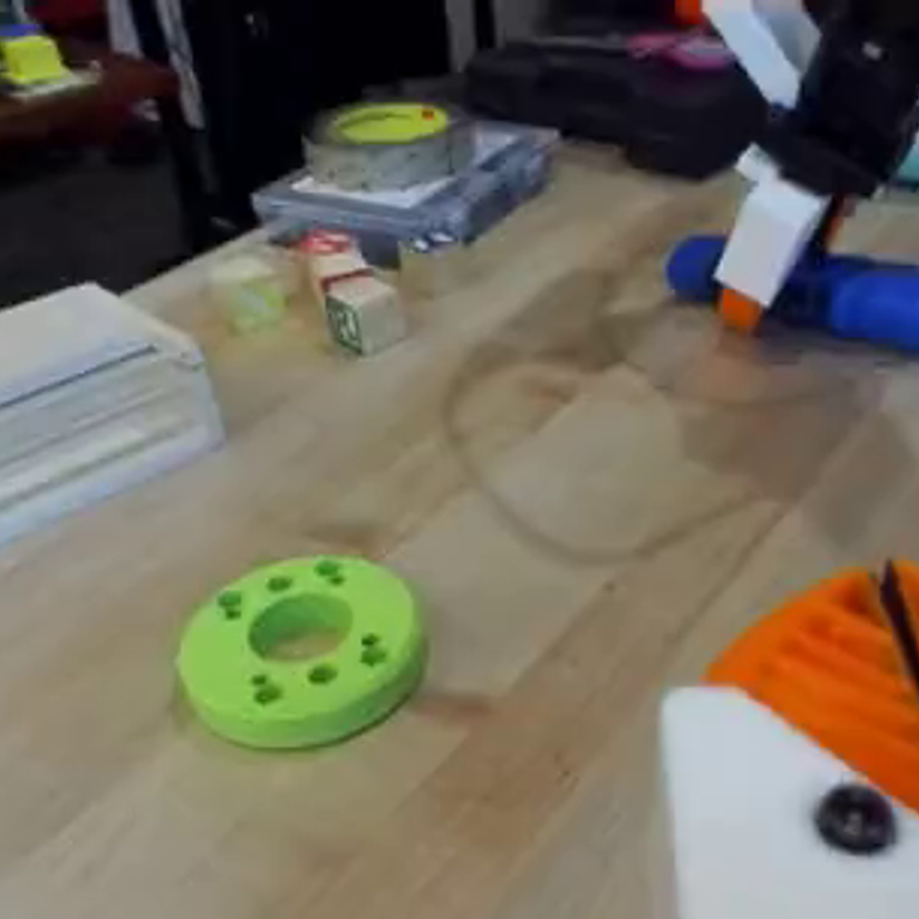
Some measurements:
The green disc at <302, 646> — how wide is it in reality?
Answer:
around 8.8 cm
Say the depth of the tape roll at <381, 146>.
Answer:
around 69.6 cm
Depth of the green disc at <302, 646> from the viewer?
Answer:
around 41.9 cm
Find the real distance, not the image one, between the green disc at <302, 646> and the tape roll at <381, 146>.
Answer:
around 40.6 cm
